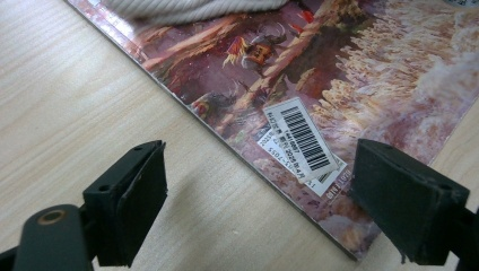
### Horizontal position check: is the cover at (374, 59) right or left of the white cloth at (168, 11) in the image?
right

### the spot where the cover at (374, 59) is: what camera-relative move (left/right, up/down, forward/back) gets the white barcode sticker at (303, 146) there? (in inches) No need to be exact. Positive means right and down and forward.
2, -2, 1

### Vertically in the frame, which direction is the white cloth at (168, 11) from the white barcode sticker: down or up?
up

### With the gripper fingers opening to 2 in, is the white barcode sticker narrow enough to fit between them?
Yep.

